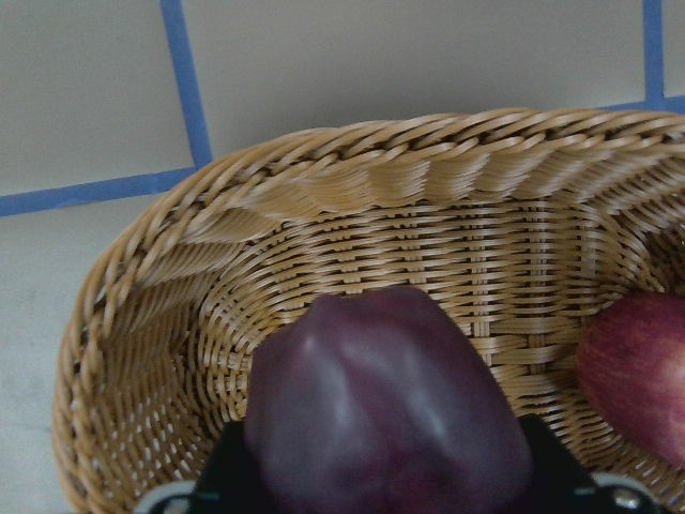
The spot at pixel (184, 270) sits 22.0 cm from the camera.
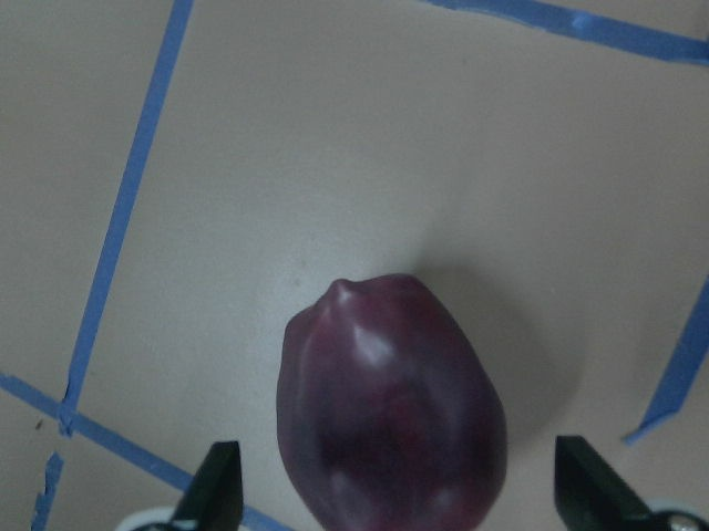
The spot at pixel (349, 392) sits 15.7 cm from the camera.
